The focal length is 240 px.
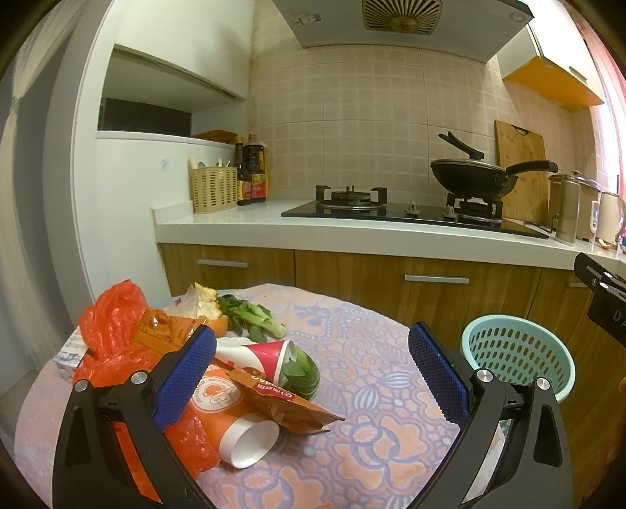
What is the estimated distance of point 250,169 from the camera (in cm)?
87.8

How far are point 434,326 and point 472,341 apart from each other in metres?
0.102

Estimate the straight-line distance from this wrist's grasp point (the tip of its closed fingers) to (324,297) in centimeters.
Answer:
27.4

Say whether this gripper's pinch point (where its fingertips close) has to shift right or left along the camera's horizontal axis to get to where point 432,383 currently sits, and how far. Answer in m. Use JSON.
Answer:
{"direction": "right", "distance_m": 0.048}

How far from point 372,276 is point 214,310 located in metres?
0.308

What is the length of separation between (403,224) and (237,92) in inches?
35.88

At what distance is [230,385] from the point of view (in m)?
0.167

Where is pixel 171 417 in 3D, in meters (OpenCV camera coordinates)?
(-0.049, 0.055, 0.059)

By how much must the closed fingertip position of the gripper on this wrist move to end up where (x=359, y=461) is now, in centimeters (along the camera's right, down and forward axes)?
(3.7, 12.6, 0.9)

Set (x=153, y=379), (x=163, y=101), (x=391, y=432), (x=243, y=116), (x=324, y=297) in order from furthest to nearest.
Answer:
(x=243, y=116), (x=163, y=101), (x=324, y=297), (x=391, y=432), (x=153, y=379)

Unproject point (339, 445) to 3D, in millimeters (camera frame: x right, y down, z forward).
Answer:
(22, 155, 156)

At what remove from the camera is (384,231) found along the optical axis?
0.427 meters

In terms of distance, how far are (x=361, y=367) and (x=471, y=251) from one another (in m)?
0.323

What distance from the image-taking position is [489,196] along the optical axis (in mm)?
554

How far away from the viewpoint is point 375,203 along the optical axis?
0.701 metres

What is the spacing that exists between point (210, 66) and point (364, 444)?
1066 millimetres

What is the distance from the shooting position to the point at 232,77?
764 millimetres

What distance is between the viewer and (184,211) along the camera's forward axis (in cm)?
64.9

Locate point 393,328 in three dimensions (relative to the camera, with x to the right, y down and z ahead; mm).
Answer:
(112, 96, 313)

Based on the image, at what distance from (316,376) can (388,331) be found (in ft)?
0.461

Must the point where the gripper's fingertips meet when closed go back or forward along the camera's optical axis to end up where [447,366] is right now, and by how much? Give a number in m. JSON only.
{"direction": "back", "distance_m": 0.060}

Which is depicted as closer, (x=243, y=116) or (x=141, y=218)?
(x=141, y=218)

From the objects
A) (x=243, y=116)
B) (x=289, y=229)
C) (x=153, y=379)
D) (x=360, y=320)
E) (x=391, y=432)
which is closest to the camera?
(x=153, y=379)

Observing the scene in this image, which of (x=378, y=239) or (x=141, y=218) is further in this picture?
(x=141, y=218)

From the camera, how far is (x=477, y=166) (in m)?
0.500

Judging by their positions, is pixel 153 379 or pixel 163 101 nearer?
pixel 153 379

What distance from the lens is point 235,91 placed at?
82.1 cm
